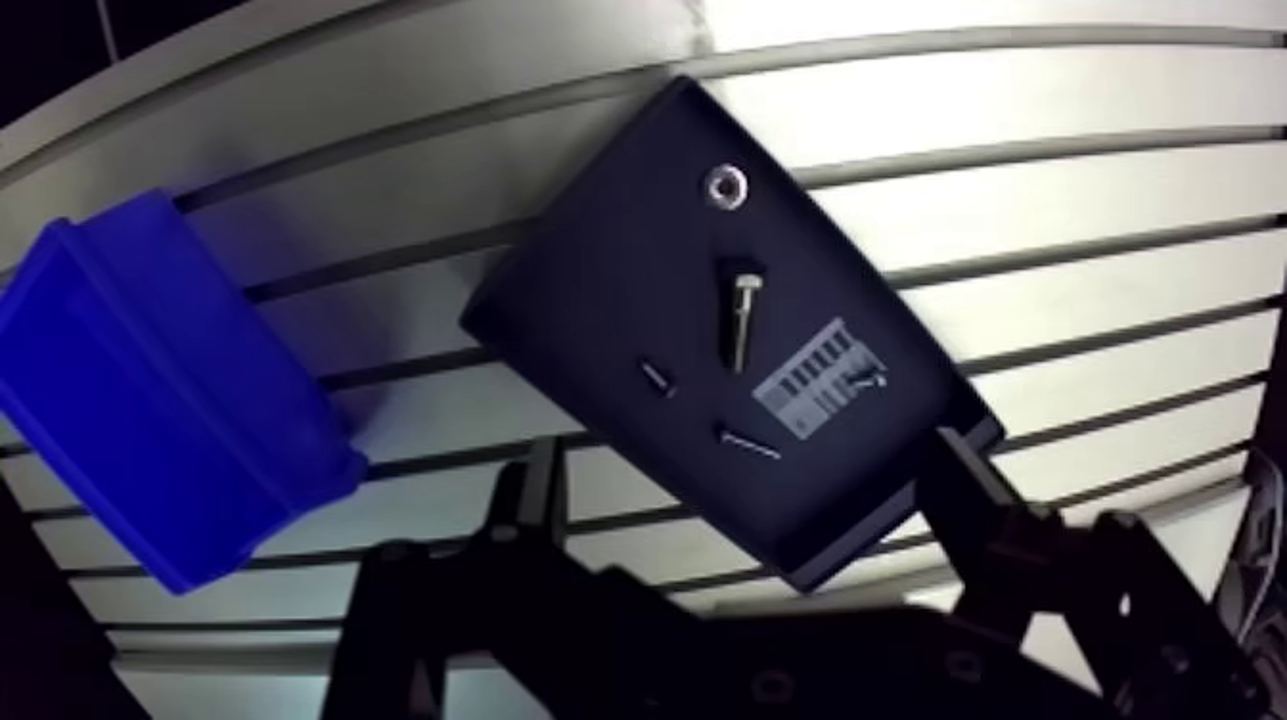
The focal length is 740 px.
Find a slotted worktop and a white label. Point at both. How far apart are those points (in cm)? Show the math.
Slotted worktop: at (1092, 249), depth ≈ 29.2 cm
White label: at (820, 397), depth ≈ 31.4 cm
Difference across the image ≈ 15.3 cm
Depth difference = 31.4 - 29.2 = 2.2 cm
Total distance = √(difference across the image² + depth difference²) = √(15.3² + 2.2²) = 15.5 cm
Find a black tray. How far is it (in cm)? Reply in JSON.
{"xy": [613, 249], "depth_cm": 28.9}
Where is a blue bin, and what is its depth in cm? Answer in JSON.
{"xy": [156, 412], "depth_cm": 32.4}
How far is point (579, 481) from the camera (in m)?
0.344
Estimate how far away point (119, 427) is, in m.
0.298
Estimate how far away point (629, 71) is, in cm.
26.6
